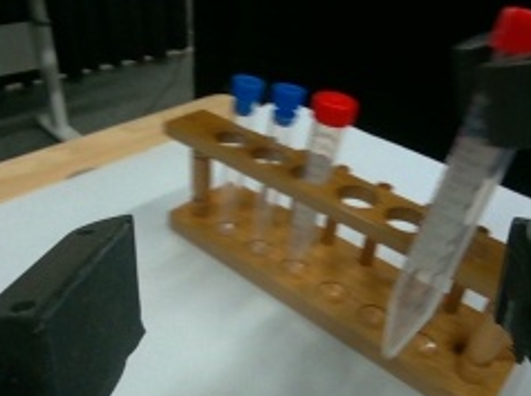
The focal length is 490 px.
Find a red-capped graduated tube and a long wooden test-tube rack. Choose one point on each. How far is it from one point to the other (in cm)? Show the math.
Red-capped graduated tube: pixel (334, 104), depth ≈ 23.8 cm
Long wooden test-tube rack: pixel (455, 361), depth ≈ 26.4 cm
Gap in the image plane ≈ 15.0 cm
Depth gap = 26.4 − 23.8 = 2.6 cm
Straight-line distance = √(gap in the image plane² + depth gap²) = √(15.0² + 2.6²) = 15.2 cm
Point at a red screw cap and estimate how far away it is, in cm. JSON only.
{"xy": [529, 32], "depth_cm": 12.3}
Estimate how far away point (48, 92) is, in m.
1.65
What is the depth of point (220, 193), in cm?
37.5
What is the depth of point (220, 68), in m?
1.44
